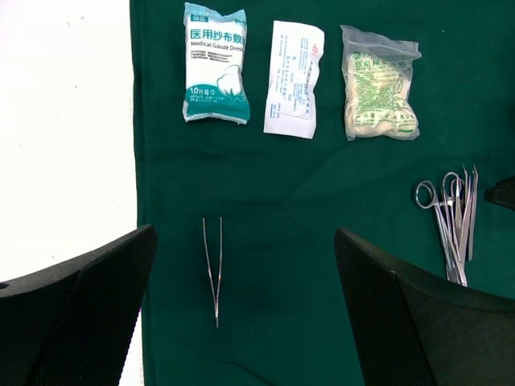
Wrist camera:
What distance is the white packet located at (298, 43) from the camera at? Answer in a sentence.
That's 31.4 centimeters.
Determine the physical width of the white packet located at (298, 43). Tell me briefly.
About 4.7 centimeters, judging by the image.
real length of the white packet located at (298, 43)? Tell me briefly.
11.5 centimeters.
